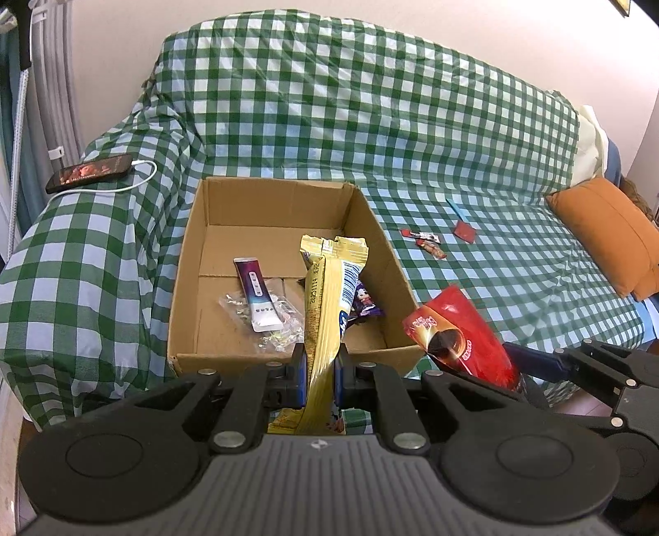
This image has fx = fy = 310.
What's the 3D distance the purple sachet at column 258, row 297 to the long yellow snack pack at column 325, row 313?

30.1 cm.

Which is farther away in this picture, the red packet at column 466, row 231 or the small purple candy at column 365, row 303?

The red packet.

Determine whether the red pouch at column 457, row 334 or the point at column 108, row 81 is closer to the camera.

The red pouch at column 457, row 334.

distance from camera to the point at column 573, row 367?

13.6 cm.

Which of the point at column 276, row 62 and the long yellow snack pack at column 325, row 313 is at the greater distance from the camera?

The point at column 276, row 62.

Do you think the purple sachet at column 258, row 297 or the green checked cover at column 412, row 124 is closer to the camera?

The purple sachet.

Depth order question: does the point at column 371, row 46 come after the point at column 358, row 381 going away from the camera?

Yes.

